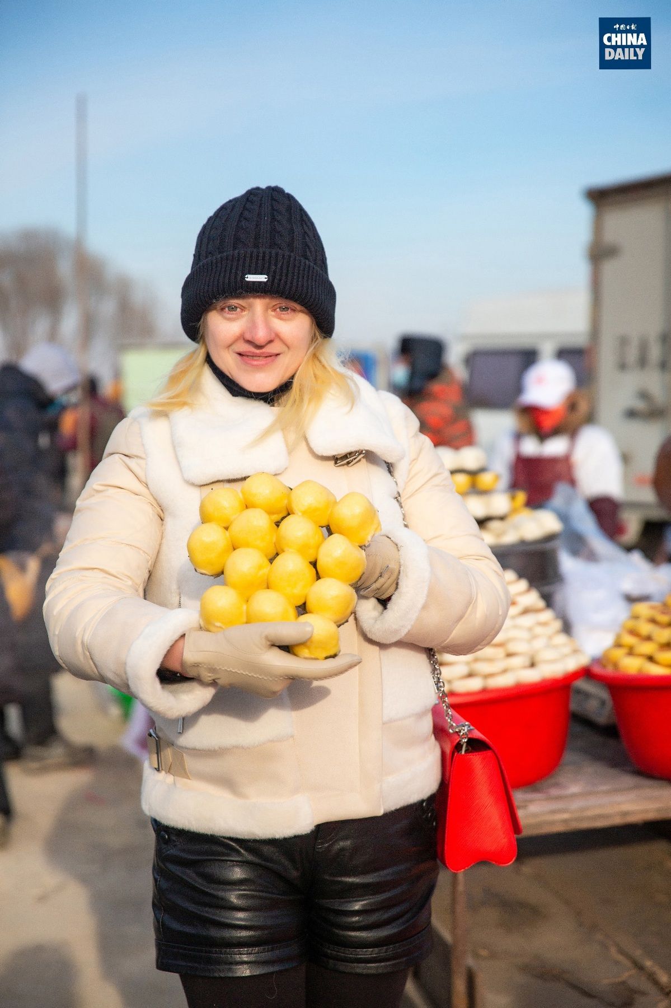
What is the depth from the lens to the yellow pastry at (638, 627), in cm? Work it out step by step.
Edge pixels: (624, 621), (654, 632)
True size across the view ≈ 10.4 cm
Size in pixels = √((654 − 624)² + (632 − 621)²) = 32 px
Focal length ≈ 890 px
Distance = focal length × true size ÷ size in pixels = 890 × 10.4 ÷ 32 = 289.2 cm
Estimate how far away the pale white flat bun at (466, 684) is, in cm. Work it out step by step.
Edge pixels: (449, 687), (484, 682)
True size across the view ≈ 10.1 cm
Size in pixels = √((484 − 449)² + (687 − 682)²) = 35 px
Distance = focal length × true size ÷ size in pixels = 890 × 10.1 ÷ 35 = 256.8 cm
